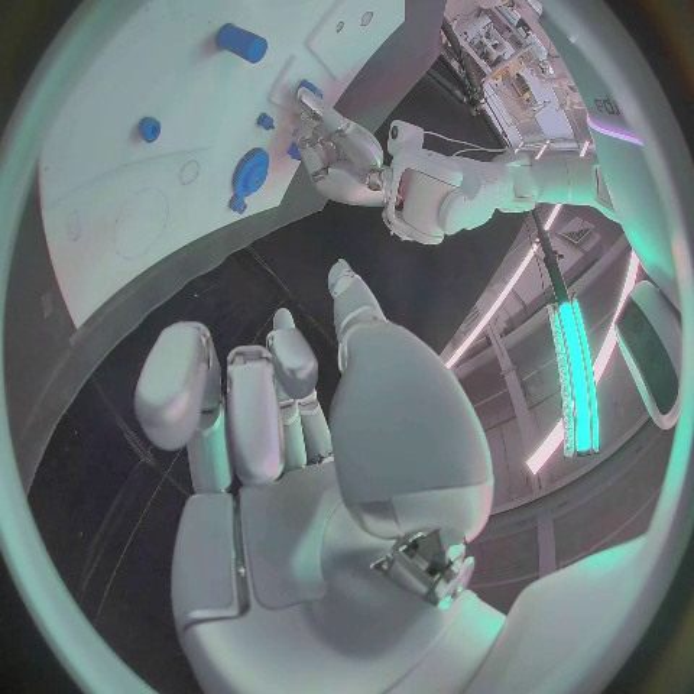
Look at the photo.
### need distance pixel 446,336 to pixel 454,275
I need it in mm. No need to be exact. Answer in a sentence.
The real-world distance between pixel 446,336 and pixel 454,275 is approximately 343 mm.

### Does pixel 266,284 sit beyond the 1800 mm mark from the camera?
No

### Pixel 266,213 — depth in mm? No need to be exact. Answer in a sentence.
Pixel 266,213 sits 373 mm from the camera.

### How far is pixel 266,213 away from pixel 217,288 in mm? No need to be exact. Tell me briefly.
Straight-line distance, pixel 266,213 to pixel 217,288: 459 mm.

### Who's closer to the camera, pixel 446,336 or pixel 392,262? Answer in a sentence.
Comparing how far pixel 446,336 and pixel 392,262 are from the camera, the nearer is pixel 392,262.

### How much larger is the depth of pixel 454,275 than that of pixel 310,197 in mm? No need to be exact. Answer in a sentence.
The front-to-back separation from pixel 310,197 back to pixel 454,275 is 555 mm.

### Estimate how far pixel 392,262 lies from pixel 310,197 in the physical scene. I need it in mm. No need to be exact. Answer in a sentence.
Pixel 392,262 lies at a distance from pixel 310,197 of about 616 mm.

